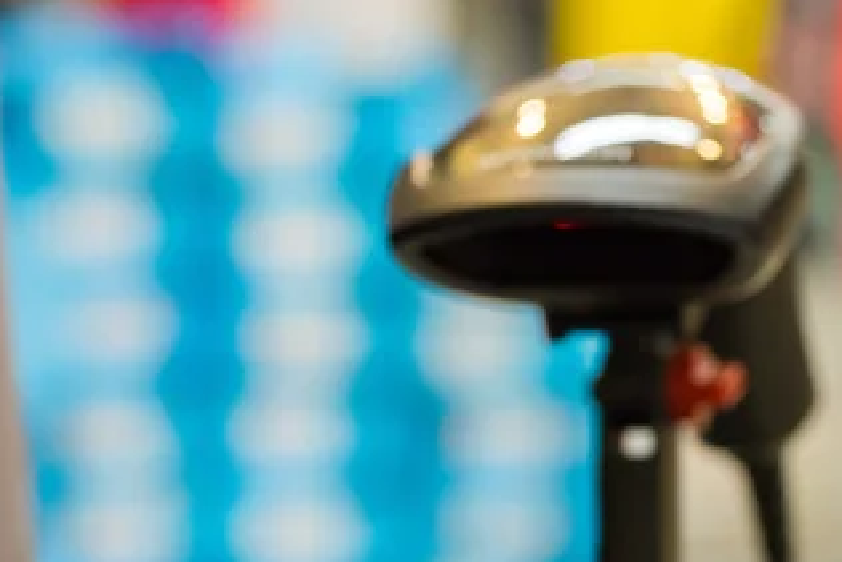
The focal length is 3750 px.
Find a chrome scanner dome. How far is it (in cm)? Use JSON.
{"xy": [608, 187], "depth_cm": 86.5}
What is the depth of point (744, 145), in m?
0.88
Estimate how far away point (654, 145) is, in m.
0.87
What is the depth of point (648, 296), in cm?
90.7
